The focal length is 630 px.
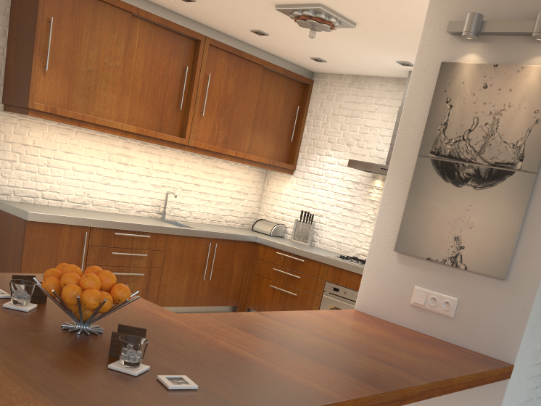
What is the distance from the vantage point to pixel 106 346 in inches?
81.1

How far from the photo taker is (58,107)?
5507mm

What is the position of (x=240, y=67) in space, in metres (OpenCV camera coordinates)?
(-0.31, -1.34, 6.91)

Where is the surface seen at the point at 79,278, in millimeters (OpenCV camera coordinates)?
(-646, 249, 2130)

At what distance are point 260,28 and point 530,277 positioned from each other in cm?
381

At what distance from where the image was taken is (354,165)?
663cm

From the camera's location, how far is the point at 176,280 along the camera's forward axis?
6480 millimetres

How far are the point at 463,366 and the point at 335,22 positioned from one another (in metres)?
3.11

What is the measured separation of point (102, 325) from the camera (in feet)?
7.57

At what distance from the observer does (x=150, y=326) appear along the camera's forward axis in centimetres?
242

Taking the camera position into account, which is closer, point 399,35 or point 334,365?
point 334,365

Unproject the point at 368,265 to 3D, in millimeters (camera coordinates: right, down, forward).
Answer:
(571, 362, 3714)

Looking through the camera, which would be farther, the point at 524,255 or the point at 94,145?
the point at 94,145

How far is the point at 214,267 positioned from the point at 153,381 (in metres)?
5.05

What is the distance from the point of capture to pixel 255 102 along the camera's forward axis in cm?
715

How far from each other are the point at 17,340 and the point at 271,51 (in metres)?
5.52

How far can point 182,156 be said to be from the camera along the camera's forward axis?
7072mm

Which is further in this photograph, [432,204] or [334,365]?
[432,204]

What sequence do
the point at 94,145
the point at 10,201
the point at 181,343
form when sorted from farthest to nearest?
the point at 94,145 > the point at 10,201 > the point at 181,343

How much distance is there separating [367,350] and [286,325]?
0.40 m

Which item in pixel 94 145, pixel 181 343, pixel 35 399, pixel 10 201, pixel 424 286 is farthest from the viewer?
pixel 94 145

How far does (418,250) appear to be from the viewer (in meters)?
3.48

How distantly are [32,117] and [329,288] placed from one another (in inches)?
126
